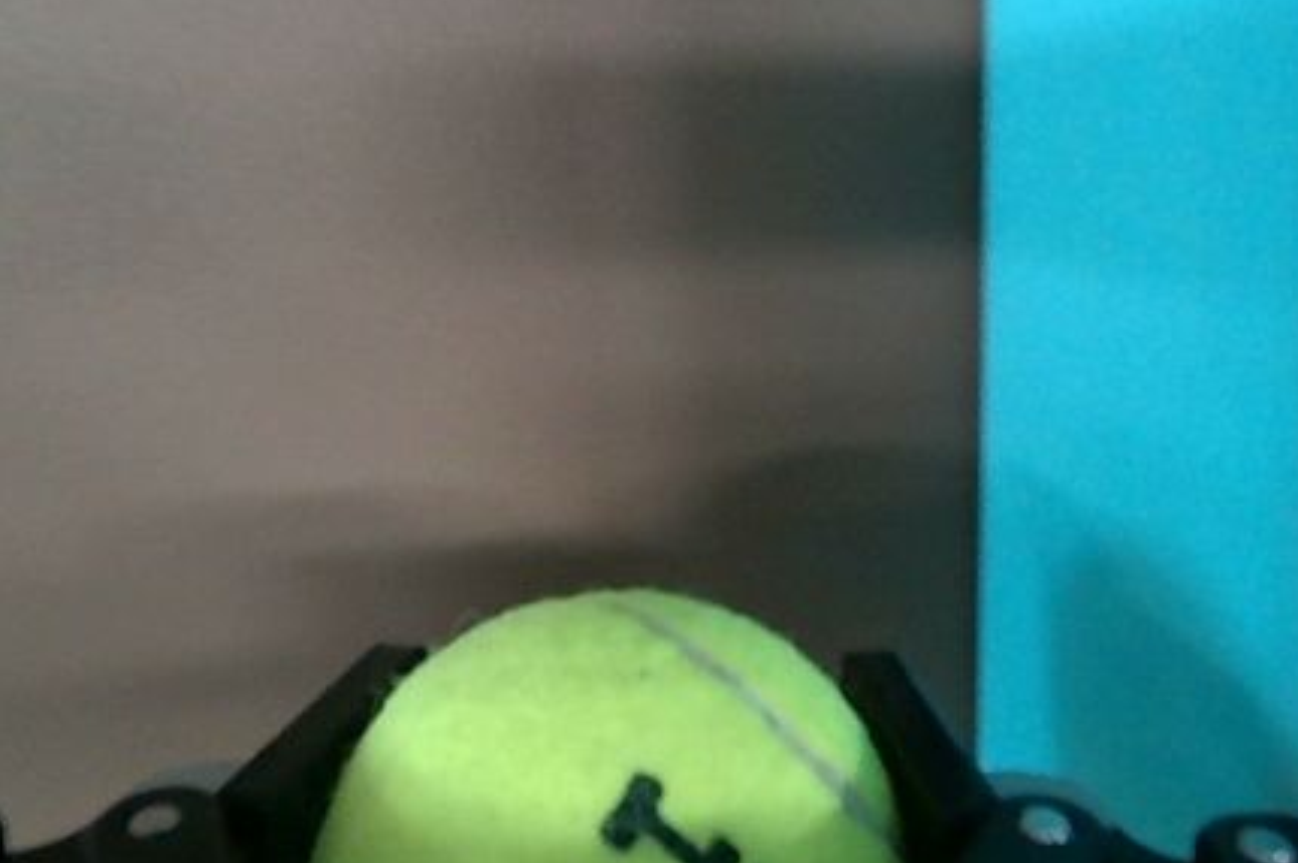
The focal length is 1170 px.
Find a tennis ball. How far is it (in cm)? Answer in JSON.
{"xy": [608, 795], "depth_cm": 10.7}
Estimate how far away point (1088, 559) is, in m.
0.171
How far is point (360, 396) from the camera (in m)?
0.167
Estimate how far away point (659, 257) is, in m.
0.172
